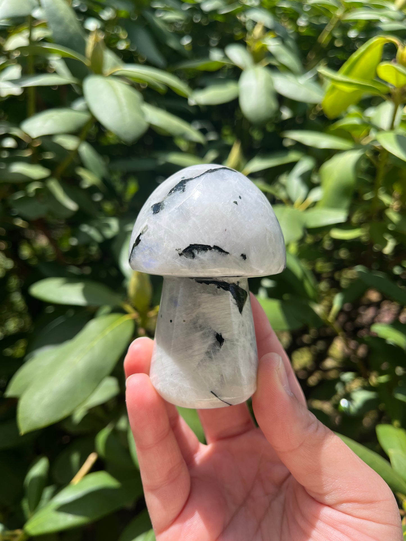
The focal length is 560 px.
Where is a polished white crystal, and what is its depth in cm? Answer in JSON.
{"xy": [205, 281], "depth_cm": 21.6}
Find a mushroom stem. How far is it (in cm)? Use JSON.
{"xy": [205, 343], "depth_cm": 21.7}
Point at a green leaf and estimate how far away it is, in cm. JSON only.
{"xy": [74, 371], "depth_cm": 24.2}
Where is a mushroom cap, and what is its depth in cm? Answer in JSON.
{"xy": [208, 227], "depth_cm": 19.8}
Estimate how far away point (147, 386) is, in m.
0.227
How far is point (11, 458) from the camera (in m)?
0.328
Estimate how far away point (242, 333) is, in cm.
22.0
